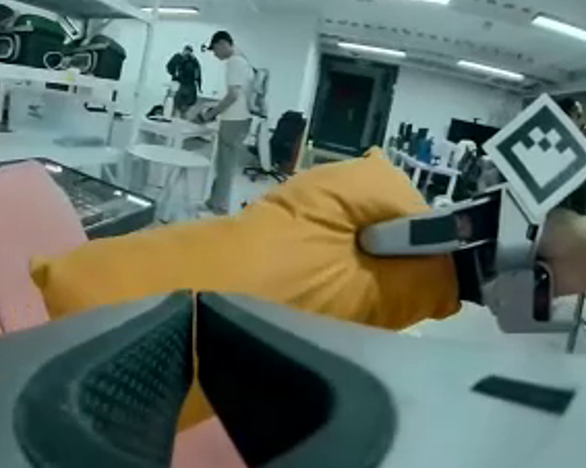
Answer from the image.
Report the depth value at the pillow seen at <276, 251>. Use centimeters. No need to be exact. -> about 22 cm
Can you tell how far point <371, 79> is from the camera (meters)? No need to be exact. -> about 5.17 m
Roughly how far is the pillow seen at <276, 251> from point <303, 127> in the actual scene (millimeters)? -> about 4900 mm
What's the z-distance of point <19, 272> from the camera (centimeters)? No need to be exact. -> about 35 cm
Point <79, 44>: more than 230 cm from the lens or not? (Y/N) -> N
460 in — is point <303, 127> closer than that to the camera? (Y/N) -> Y
